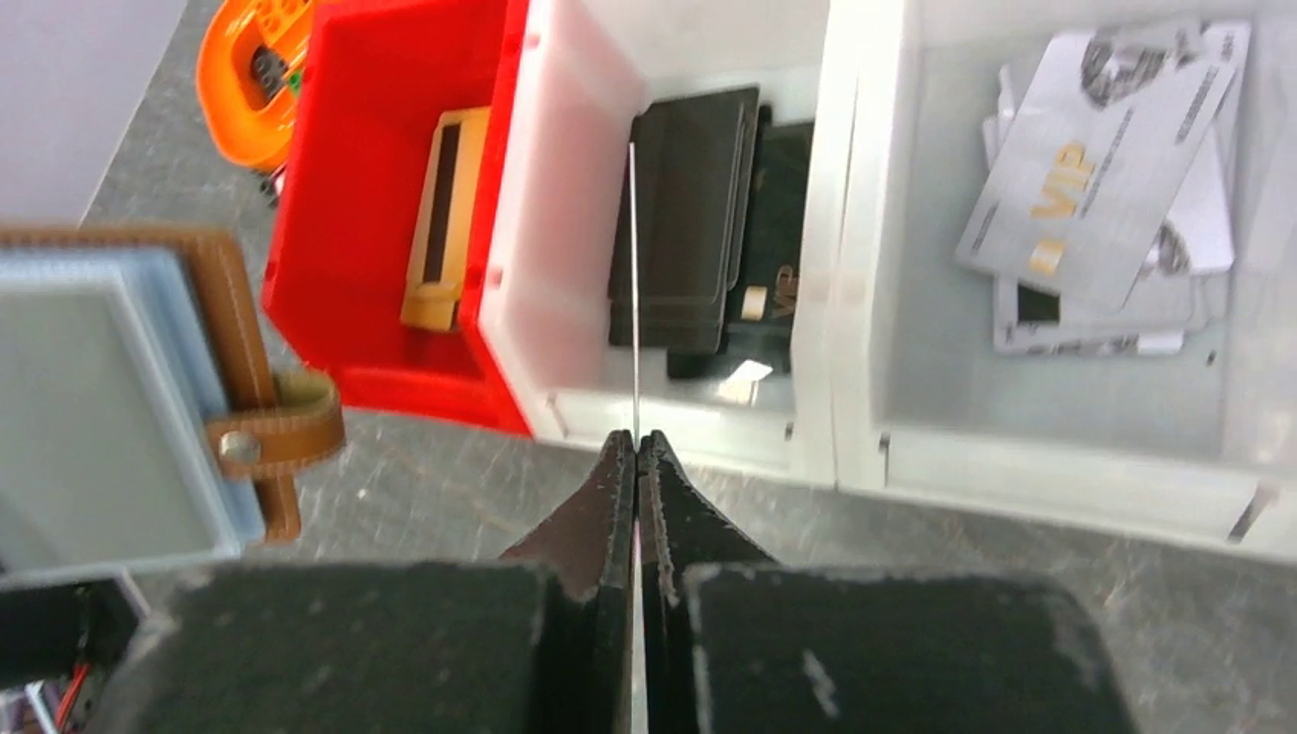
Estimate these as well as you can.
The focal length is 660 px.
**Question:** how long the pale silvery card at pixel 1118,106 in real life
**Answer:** 8.5 cm

